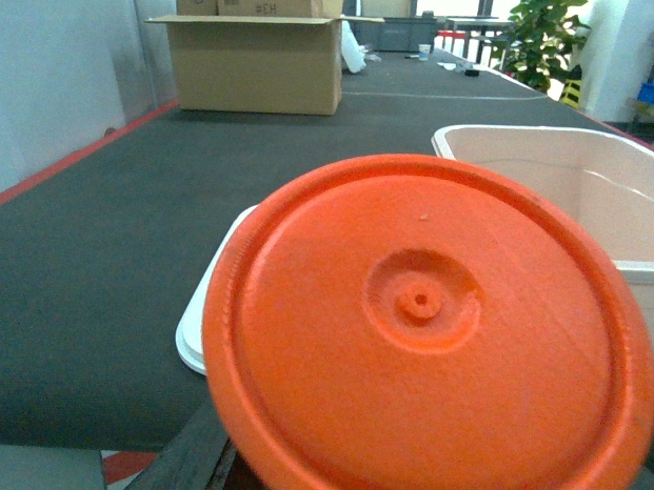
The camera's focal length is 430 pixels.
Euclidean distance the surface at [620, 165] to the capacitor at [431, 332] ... 0.534 meters.
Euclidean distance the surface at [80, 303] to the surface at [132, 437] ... 0.185 meters.
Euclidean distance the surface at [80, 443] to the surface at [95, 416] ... 0.027 meters.
